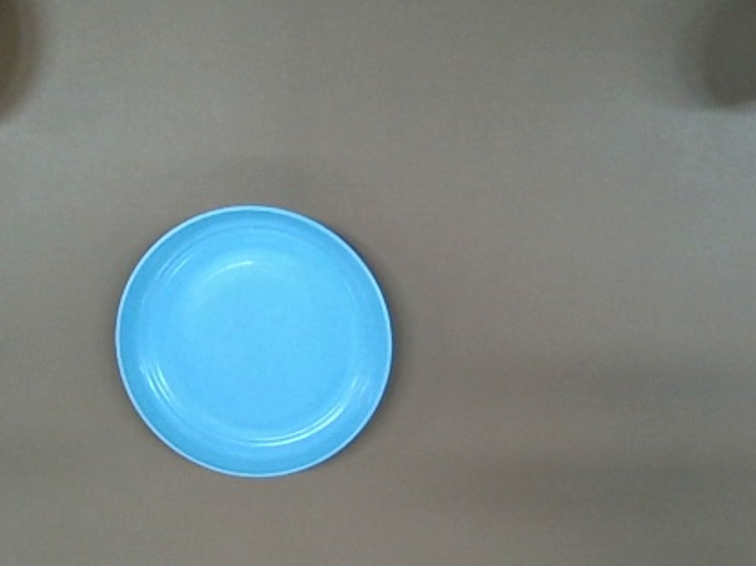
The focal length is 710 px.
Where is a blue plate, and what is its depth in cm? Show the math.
Position in the image: (254, 341)
Opposite edges: (115, 342), (392, 342)
Size in pixels = 392 − 115 = 277 px
Physical size ≈ 20.1 cm
Depth = focal length × physical size ÷ size in pixels = 710 × 20.1 ÷ 277 = 51.5 cm
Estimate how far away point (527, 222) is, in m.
0.51
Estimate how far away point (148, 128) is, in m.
0.50
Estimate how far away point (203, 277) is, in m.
0.51
